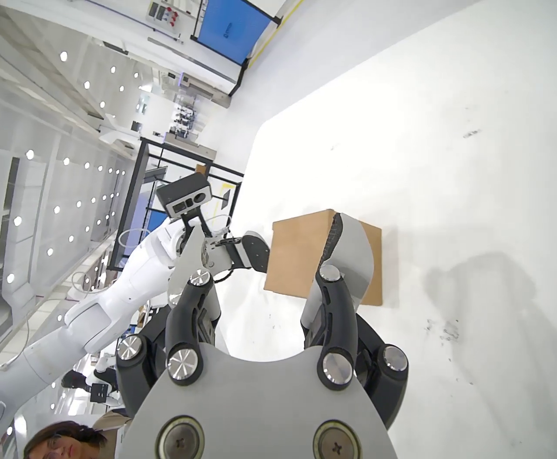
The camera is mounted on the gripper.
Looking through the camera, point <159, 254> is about 0.40 m away.
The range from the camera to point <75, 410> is 3.42 m.
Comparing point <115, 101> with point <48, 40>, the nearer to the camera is point <48, 40>.
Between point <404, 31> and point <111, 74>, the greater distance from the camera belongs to point <111, 74>.
